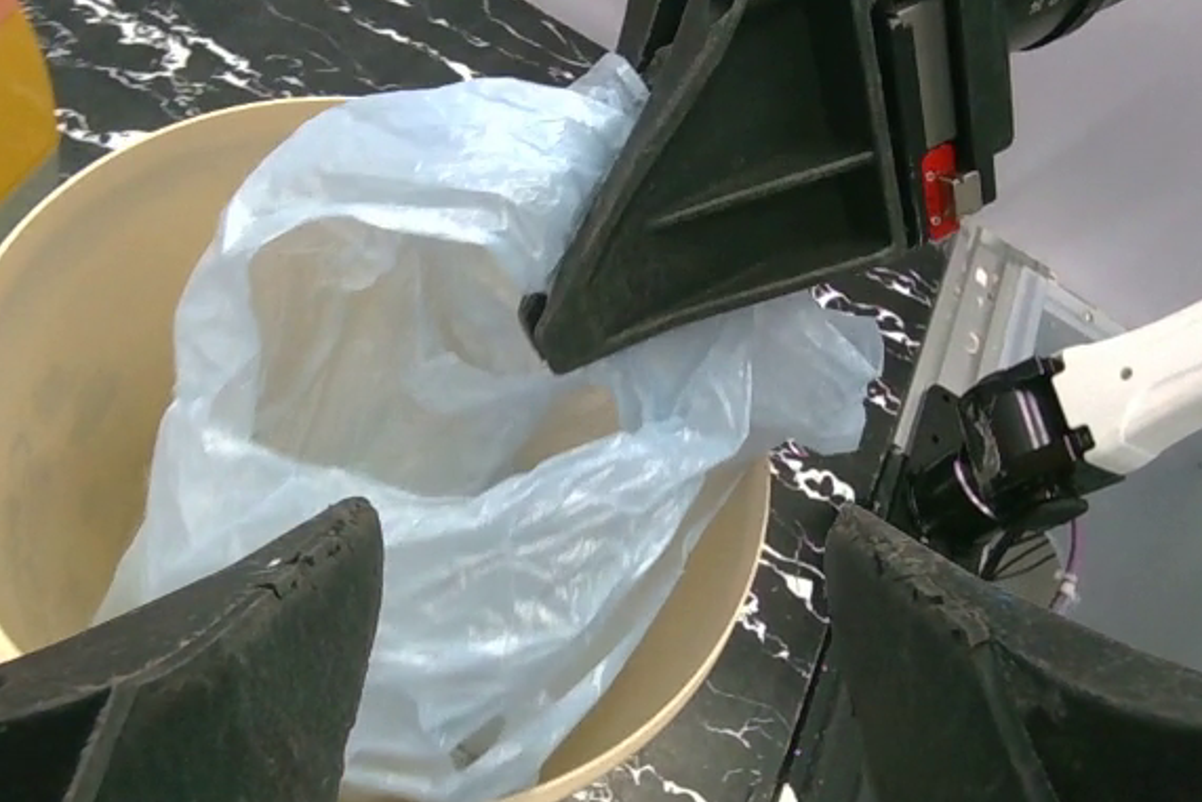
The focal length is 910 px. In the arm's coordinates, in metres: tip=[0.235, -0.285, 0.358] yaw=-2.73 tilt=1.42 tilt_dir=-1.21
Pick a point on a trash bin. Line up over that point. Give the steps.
Trash bin: at (51, 358)
Spot straight below the gripper: (518, 616)
Gap right in the picture: about -0.134 m
Gap up in the picture: about 0.100 m
Picture right, in the arm's axes = (cos(yaw), sin(yaw)) = (cos(-2.73), sin(-2.73)) = (-0.916, -0.400)
Picture up, in the arm's axes = (-sin(yaw), cos(yaw)) = (0.400, -0.916)
Move = gap right * picture right + gap up * picture up = -0.134 * (-0.916, -0.400) + 0.100 * (0.400, -0.916) = (0.163, -0.038) m
New position = tip + move = (0.235, -0.285) + (0.163, -0.038) = (0.398, -0.323) m
Length of the move = sqrt(0.163^2 + (-0.038)^2) = 0.167 m
Lined up to begin with (within 0.02 m)? 0.167 >= 0.02, so no
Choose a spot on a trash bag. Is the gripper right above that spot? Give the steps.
Trash bag: at (367, 386)
Spot straight below the gripper: (518, 616)
Gap right in the picture: about -0.038 m
Gap up in the picture: about 0.045 m
Picture right, in the arm's axes = (cos(yaw), sin(yaw)) = (cos(-2.73), sin(-2.73)) = (-0.916, -0.400)
Picture up, in the arm's axes = (-sin(yaw), cos(yaw)) = (0.400, -0.916)
Move = gap right * picture right + gap up * picture up = -0.038 * (-0.916, -0.400) + 0.045 * (0.400, -0.916) = (0.053, -0.026) m
New position = tip + move = (0.235, -0.285) + (0.053, -0.026) = (0.288, -0.311) m
Length of the move = sqrt(0.053^2 + (-0.026)^2) = 0.059 m
Lined up (within 0.02 m)? 0.059 >= 0.02, so no
